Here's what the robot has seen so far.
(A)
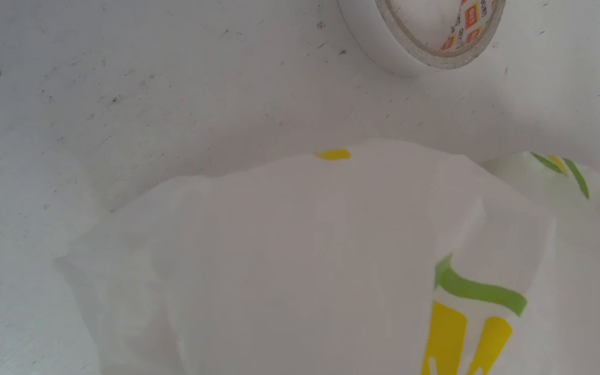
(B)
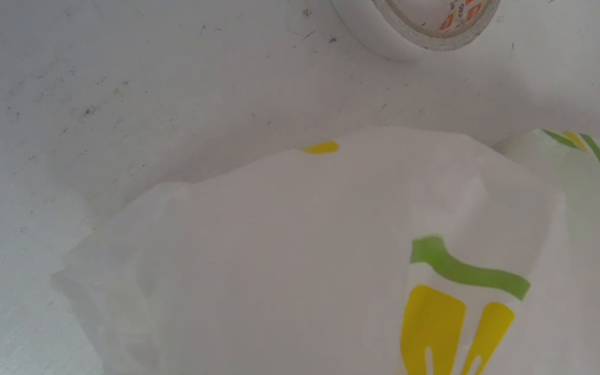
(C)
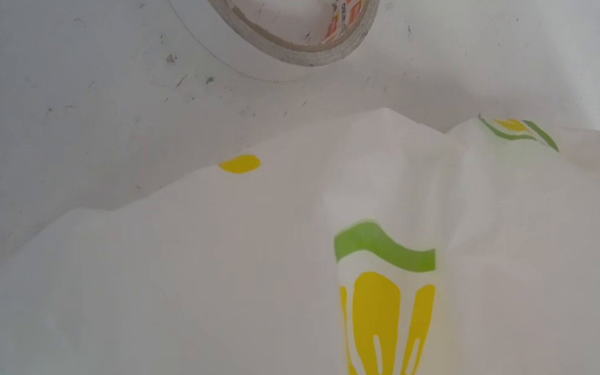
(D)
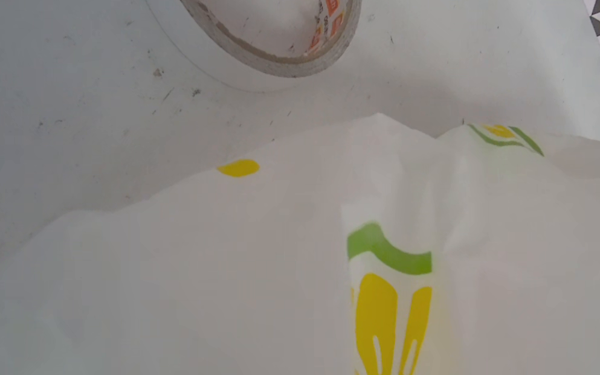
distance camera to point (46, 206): 14.5 cm
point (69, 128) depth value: 15.1 cm
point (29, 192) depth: 14.3 cm
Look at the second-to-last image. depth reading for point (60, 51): 14.3 cm
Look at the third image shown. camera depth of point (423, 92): 24.0 cm
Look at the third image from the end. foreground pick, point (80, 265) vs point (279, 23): Point (80, 265)
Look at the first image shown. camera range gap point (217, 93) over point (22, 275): 2.8 cm
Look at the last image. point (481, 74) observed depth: 29.5 cm
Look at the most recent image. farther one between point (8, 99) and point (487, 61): Point (487, 61)
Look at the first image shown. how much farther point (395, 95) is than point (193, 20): 4.8 cm
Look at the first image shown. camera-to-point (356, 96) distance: 20.5 cm
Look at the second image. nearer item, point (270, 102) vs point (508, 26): Point (270, 102)
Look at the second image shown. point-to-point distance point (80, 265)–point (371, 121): 13.4 cm
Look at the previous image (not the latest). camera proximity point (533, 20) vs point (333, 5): Point (333, 5)
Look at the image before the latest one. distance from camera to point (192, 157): 16.4 cm
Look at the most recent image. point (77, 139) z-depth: 15.2 cm
